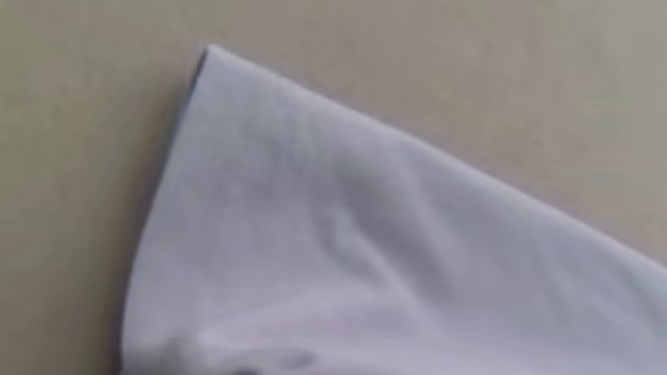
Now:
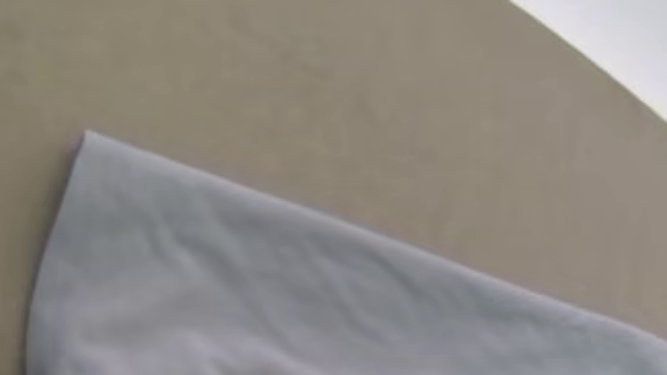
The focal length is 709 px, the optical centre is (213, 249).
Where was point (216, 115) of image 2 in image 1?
[408, 35]
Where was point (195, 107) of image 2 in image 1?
[377, 19]
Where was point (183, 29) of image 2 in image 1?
out of view
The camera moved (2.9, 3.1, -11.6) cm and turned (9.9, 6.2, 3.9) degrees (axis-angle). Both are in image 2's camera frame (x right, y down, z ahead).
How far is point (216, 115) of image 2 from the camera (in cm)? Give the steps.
Same point in image 1: (408, 35)
Lens distortion: too large to triangulate
Estimated depth ≈ 31.4 cm
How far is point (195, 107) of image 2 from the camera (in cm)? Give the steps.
Same point in image 1: (377, 19)
Lens distortion: too large to triangulate
Estimated depth ≈ 31.1 cm
